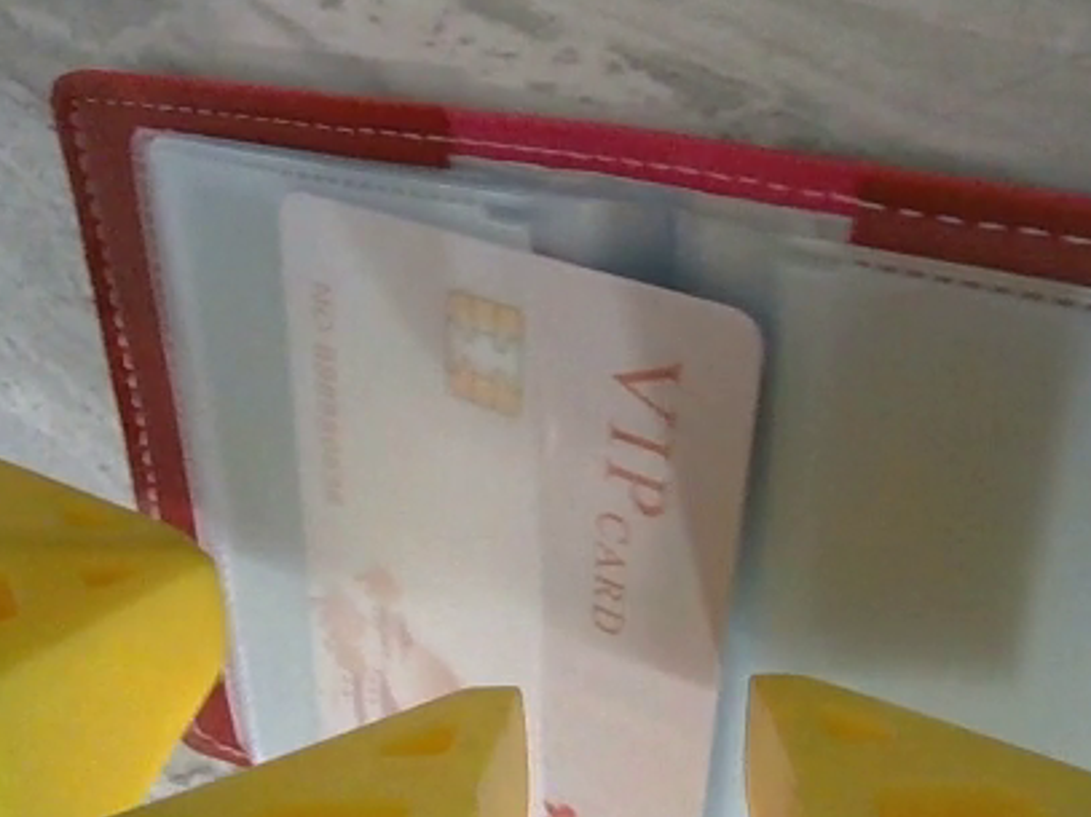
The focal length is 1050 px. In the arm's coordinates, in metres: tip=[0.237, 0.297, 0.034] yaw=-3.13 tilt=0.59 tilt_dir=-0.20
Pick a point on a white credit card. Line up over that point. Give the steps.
White credit card: pixel (524, 427)
Where the gripper would land: (696, 666)
Offset right in the image ≈ -0.019 m
Offset up in the image ≈ 0.022 m
Image right, in the arm's axes = (cos(yaw), sin(yaw)) = (cos(-3.13), sin(-3.13)) = (-1.000, -0.012)
Image up, in the arm's axes = (-sin(yaw), cos(yaw)) = (0.012, -1.000)
Move = offset right * image right + offset up * image up = -0.019 * (-1.000, -0.012) + 0.022 * (0.012, -1.000) = (0.019, -0.022) m
New position = tip + move = (0.237, 0.297) + (0.019, -0.022) = (0.256, 0.275) m
Length of the move = sqrt(0.019^2 + (-0.022)^2) = 0.029 m
Lined up to begin with (within 0.02 m)? 0.029 >= 0.02, so no
